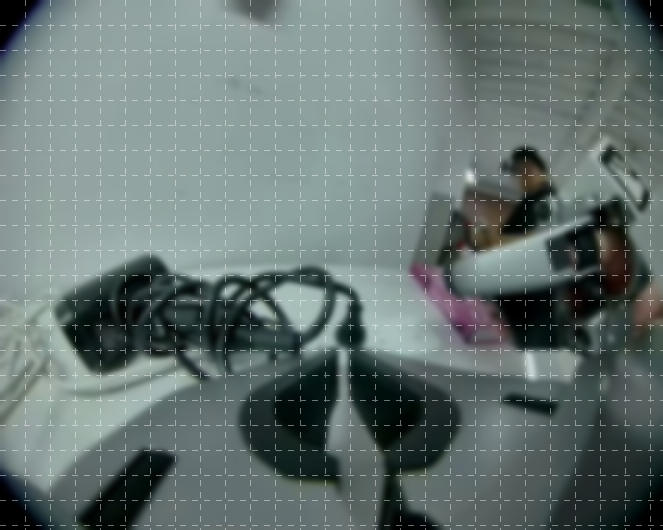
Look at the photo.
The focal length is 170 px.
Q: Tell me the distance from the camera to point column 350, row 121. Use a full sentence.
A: Point column 350, row 121 appears at a camera distance of 34.7cm.
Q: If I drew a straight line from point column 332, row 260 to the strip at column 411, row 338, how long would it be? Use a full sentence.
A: In the real scene, point column 332, row 260 and the strip at column 411, row 338 are separated by 33.2cm, point to point.
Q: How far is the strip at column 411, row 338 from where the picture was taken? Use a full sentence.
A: The strip at column 411, row 338 sits 20.0cm from the camera.
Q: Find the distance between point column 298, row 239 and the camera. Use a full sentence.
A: The distance between the camera and point column 298, row 239 comes out to 39.5cm.
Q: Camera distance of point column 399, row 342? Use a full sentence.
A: Relative to the camera, point column 399, row 342 sits at a depth of 19.2cm.
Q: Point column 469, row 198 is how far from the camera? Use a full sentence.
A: Seen from the camera, point column 469, row 198 lies at a depth of 398.1cm.
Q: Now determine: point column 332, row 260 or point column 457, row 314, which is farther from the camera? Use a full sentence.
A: Between point column 457, row 314 and point column 332, row 260, the one that lies farther from the camera is point column 332, row 260.
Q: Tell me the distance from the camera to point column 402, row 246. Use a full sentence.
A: From the viewpoint of this photo, point column 402, row 246 is 79.2cm away.
